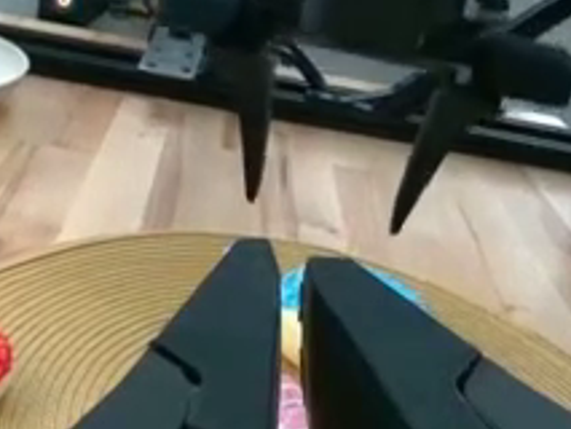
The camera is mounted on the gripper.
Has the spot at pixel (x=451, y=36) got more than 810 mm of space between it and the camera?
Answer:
no
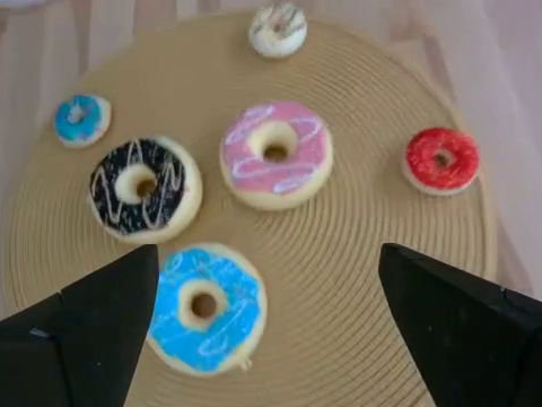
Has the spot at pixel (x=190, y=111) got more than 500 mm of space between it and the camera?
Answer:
no
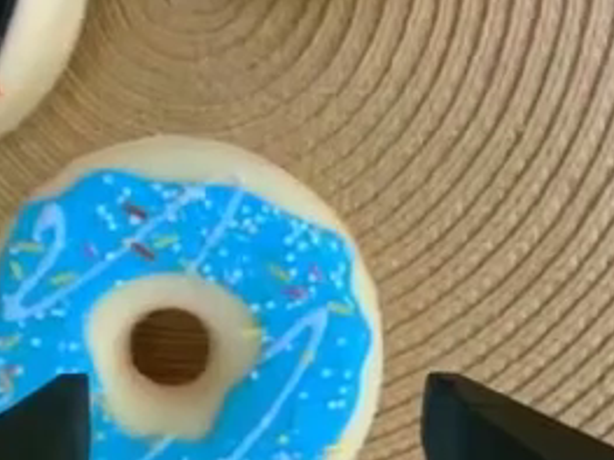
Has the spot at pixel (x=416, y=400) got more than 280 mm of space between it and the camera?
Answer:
no
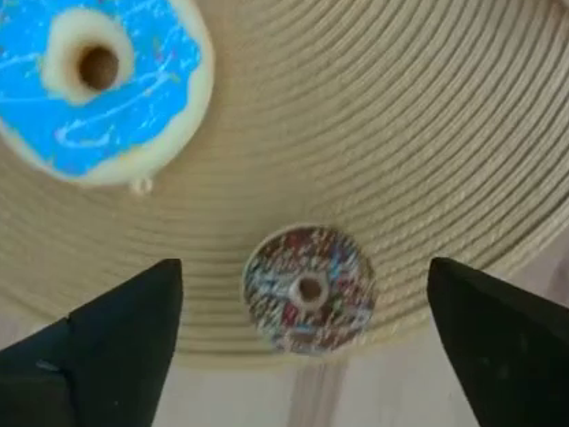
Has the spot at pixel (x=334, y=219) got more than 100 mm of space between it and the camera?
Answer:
yes
